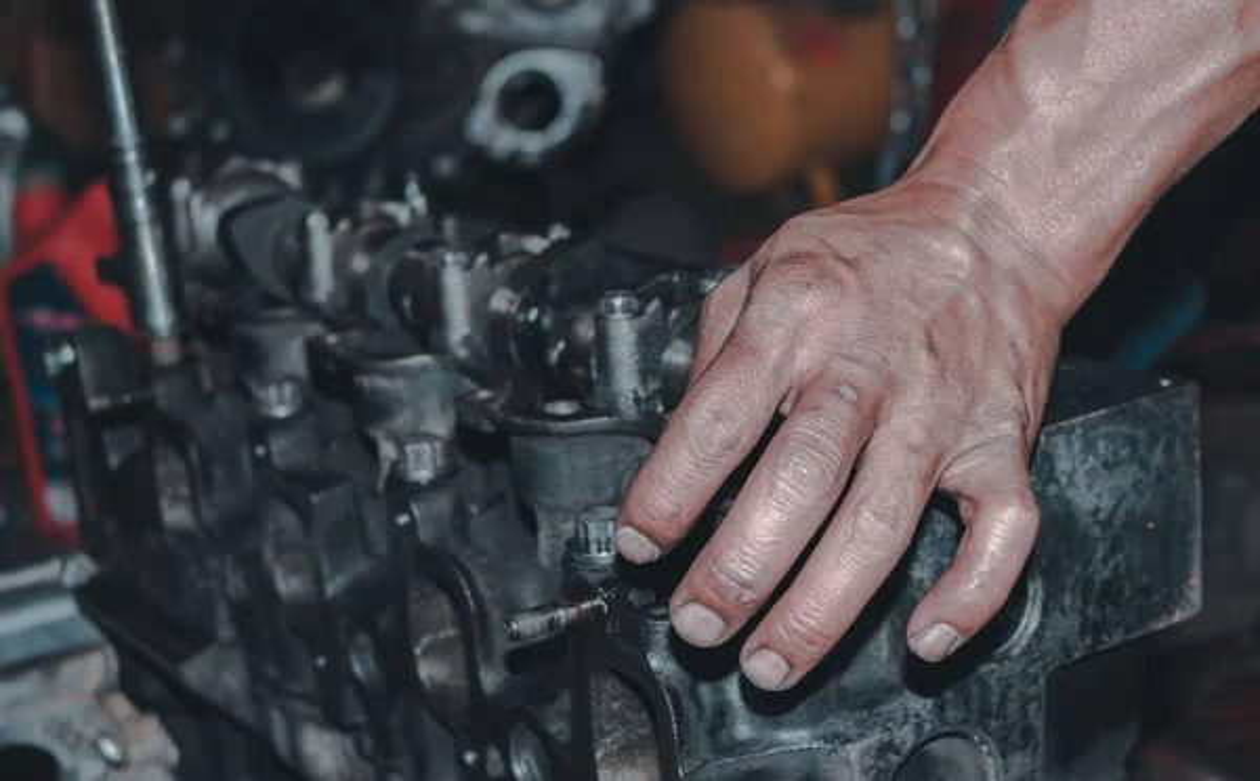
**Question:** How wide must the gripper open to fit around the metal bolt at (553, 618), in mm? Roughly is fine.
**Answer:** 9

